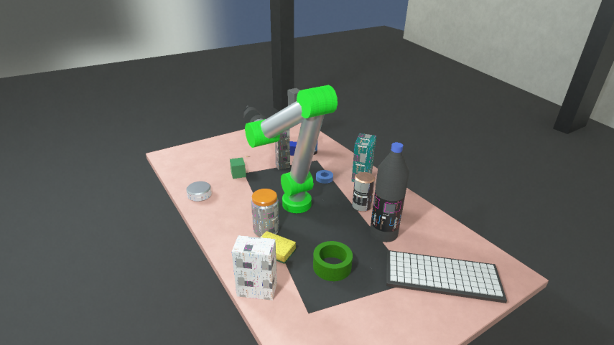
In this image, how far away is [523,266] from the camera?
3.678ft

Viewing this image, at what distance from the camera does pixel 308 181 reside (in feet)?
4.191

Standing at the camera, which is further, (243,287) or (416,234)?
(416,234)

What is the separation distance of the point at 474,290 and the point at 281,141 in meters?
0.823

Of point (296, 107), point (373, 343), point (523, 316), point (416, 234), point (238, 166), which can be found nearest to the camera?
point (373, 343)

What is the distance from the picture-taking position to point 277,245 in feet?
3.700

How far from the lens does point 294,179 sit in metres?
1.252

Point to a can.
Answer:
[199,191]

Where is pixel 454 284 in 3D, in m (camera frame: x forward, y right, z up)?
(1.040, 0.388, -0.296)

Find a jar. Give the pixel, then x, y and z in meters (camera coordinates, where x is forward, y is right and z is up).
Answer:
[265,211], at (1.146, -0.122, -0.115)

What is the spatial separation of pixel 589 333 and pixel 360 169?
3.994 feet

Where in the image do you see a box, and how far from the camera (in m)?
[255,267], 0.945 m

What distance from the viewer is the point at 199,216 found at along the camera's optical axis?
1290 mm

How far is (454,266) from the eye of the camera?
1.092 metres

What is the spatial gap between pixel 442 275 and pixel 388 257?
150 millimetres

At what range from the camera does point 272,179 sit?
148.6 centimetres

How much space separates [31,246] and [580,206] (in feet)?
10.330

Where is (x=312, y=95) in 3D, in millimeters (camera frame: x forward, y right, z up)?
(1008, 12, 199)

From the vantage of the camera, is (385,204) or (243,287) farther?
(385,204)

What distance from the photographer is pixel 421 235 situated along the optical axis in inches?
48.31
